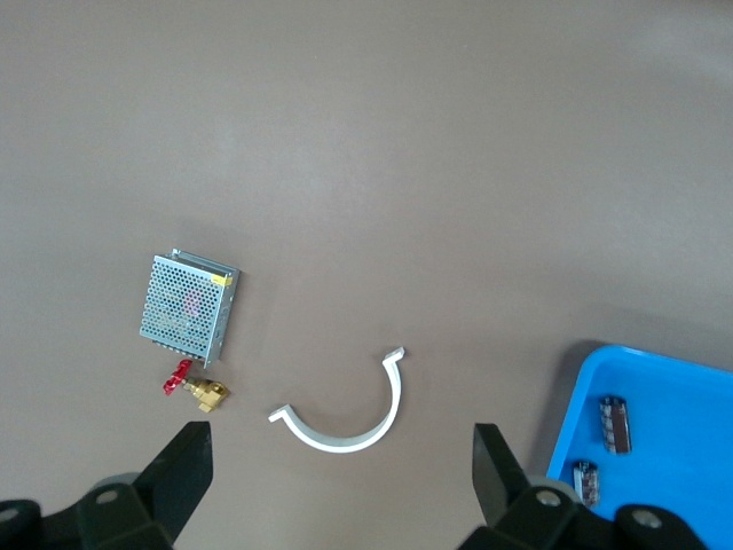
Operator: Compute the x-y correction (tool frame, no approach) needed to point the gripper at the perforated metal box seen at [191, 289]. I need it in m. Format: JSON Count left and up as positive.
Robot: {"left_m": 0.215, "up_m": 0.016}
Operator: How far should the end effector advance along its axis to be level with the perforated metal box? I need it in m. Format: JSON
Robot: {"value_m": 0.395}
